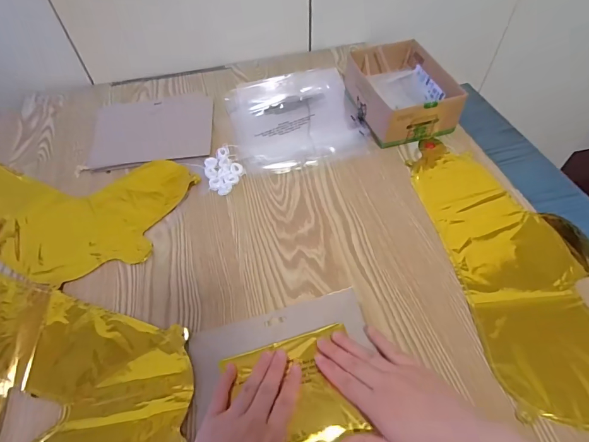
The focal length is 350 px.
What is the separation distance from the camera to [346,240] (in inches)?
18.41

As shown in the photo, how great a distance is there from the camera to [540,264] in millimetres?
429

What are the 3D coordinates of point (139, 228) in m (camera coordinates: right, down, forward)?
(-0.217, 0.011, 0.484)

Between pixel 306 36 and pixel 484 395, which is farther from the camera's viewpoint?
pixel 306 36

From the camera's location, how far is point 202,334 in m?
0.390

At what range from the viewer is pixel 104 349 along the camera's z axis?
0.380 meters

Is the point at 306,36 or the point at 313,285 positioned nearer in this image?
the point at 313,285

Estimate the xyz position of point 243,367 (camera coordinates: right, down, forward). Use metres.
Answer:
(-0.054, 0.153, 0.369)

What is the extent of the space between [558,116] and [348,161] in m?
1.185

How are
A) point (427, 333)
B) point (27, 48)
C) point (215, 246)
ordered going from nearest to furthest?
point (427, 333) < point (215, 246) < point (27, 48)

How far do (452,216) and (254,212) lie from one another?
0.879 feet

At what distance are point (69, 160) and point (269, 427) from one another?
529mm

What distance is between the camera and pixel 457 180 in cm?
51.9

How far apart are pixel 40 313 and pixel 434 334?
1.464 feet

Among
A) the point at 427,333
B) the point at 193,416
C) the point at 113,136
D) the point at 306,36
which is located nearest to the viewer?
the point at 193,416

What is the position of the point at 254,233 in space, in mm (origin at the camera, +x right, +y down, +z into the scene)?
(-56, 17, 478)

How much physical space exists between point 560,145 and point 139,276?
155.4 centimetres

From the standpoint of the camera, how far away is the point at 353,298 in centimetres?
41.6

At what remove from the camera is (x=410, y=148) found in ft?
1.869

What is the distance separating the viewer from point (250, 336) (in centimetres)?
39.1

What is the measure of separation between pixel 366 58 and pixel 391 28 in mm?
221

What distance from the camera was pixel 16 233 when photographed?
1.612 feet

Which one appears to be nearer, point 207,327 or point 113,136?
point 207,327
